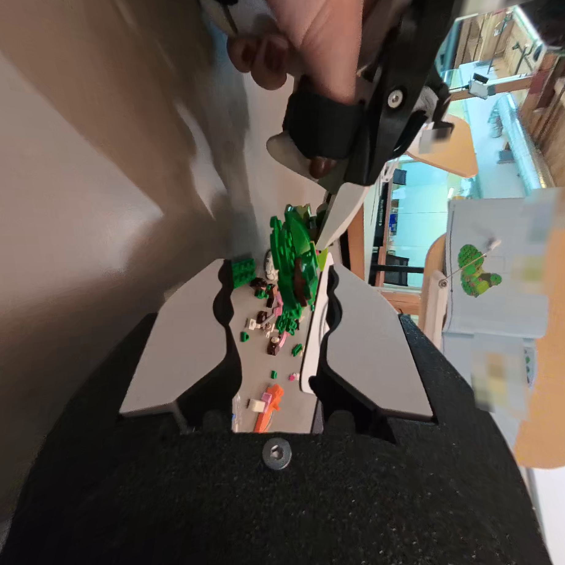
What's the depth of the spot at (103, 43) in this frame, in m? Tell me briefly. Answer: Estimated at 0.086 meters.
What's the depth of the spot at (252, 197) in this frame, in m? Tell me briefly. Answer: Estimated at 0.186 meters.
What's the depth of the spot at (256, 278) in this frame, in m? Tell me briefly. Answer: Estimated at 0.193 meters.
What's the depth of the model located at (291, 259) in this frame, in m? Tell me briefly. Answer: Estimated at 0.132 meters.
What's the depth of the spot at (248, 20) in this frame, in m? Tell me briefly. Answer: Estimated at 0.117 meters.
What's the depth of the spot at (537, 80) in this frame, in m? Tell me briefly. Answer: Estimated at 4.381 meters.
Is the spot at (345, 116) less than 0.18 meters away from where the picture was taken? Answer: yes
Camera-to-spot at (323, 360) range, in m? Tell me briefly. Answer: 0.074 meters, roughly.
